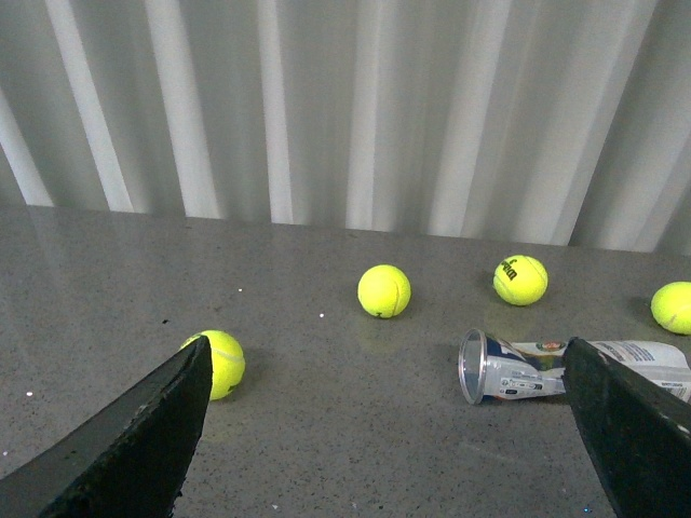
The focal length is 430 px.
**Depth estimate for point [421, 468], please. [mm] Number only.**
376

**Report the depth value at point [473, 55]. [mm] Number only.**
600

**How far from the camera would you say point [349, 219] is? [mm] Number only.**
747

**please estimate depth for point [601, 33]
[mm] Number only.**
571

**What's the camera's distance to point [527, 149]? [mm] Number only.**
675

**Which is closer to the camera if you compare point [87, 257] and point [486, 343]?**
point [486, 343]

